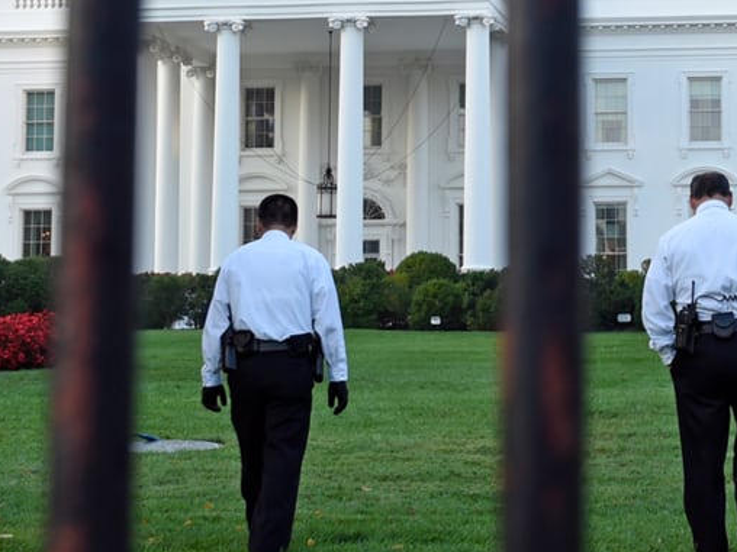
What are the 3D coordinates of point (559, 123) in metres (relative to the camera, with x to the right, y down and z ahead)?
(0.11, -0.09, 0.82)

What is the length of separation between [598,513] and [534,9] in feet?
26.9

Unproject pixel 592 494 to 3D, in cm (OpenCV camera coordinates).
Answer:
(157, 154, 997)

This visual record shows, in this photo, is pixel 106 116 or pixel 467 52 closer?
pixel 106 116

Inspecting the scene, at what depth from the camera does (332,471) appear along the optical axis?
432 inches

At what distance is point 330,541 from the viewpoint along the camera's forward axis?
25.2 ft

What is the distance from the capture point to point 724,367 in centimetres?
678

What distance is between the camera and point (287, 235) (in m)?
7.37

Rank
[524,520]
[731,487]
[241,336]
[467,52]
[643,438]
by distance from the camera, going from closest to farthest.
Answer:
[524,520], [241,336], [731,487], [643,438], [467,52]

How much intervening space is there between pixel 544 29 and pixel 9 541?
7.17 m

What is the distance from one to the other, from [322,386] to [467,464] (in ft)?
24.9

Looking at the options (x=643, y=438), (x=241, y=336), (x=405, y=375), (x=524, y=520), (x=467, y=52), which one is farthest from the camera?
(x=467, y=52)

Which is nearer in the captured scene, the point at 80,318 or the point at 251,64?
the point at 80,318

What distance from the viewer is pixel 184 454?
472 inches

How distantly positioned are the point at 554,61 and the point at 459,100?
40.9 metres

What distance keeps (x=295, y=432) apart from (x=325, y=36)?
33537 millimetres

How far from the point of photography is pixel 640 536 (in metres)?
7.76

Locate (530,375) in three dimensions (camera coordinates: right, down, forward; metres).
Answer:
(0.09, 0.06, 0.82)

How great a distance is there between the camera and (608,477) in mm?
10620

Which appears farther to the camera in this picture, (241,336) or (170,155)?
(170,155)

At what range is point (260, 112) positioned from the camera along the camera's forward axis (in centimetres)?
4231

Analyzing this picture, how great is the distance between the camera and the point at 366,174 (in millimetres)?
41401

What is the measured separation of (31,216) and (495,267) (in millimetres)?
14526
